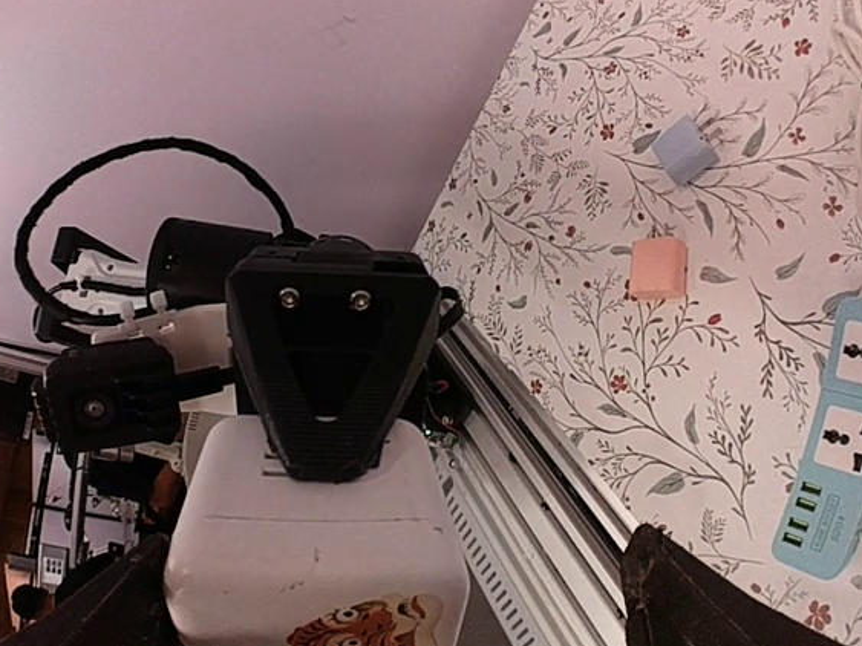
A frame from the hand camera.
Operator: With equal real widths, which would appear wider in the image: the pink cube socket or the teal power strip?
Robot: the teal power strip
Operator: Shove the teal power strip toward the pink cube socket: does it go right or left in this picture?
Robot: left
Operator: Which of the pink cube socket or the teal power strip could the wrist camera touch with a shorter straight move?
Robot: the teal power strip
Operator: If the photo were rotated 180 degrees, would the teal power strip be to the left or right of the pink cube socket?
Robot: left
